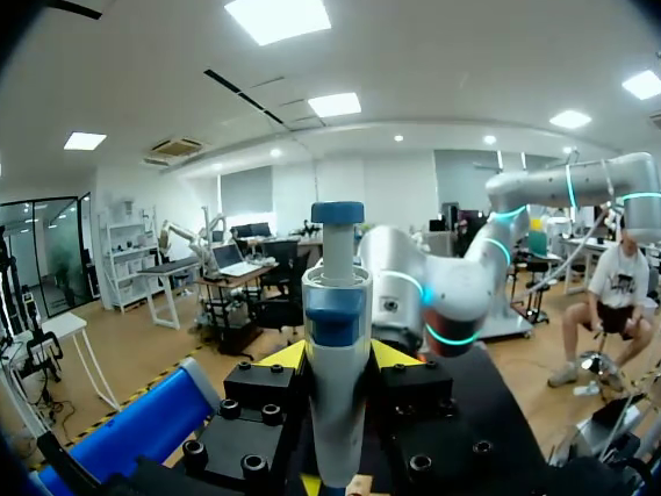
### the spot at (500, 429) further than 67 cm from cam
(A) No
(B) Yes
A

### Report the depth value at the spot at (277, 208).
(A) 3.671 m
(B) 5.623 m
B

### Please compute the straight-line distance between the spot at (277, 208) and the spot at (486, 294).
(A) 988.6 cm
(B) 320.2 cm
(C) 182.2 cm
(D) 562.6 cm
D

